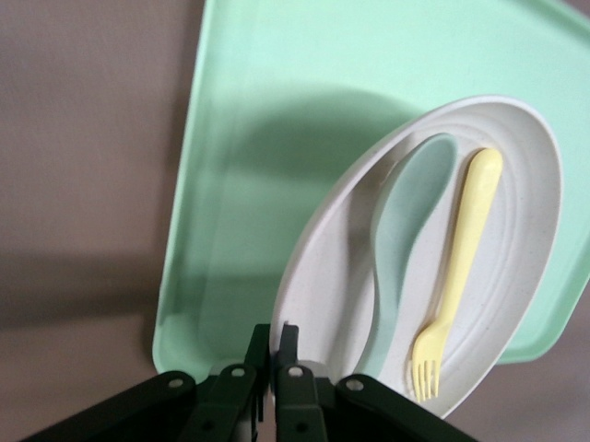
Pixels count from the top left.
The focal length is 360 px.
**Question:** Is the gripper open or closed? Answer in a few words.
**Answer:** Nearly closed

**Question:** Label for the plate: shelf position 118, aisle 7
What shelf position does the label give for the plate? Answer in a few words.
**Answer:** Shelf position 118

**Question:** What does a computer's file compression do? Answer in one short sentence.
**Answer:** It makes files take up less storage space.

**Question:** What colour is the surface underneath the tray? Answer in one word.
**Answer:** Brown

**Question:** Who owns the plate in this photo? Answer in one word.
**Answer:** Unknown

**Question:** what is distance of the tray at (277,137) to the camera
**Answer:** 18.1 cm

